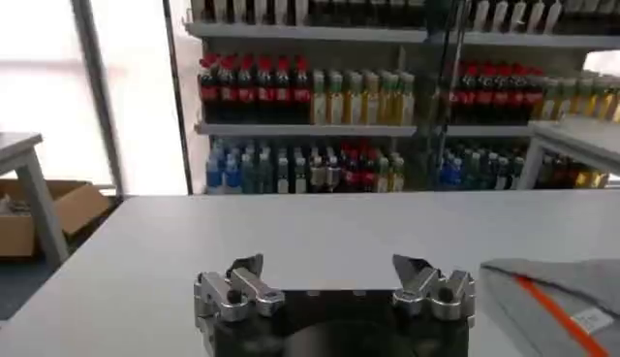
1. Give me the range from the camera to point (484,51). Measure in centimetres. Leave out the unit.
152.9
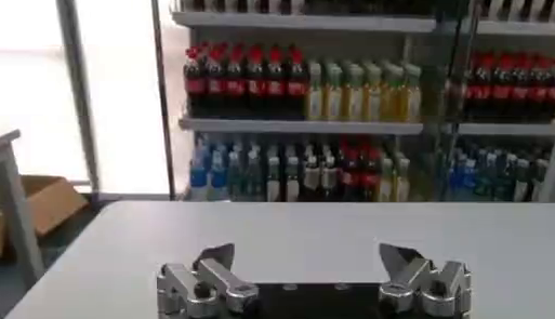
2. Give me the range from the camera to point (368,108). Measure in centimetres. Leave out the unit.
129.5
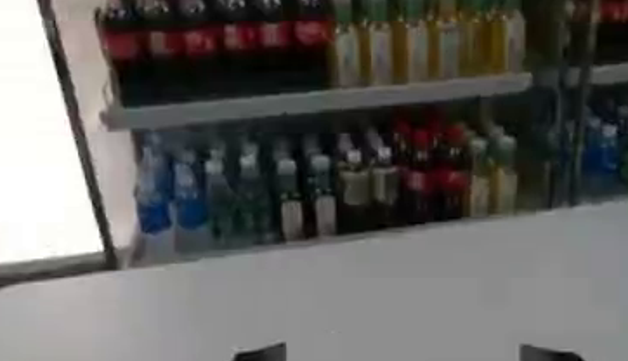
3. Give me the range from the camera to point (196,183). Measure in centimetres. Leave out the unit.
123.8
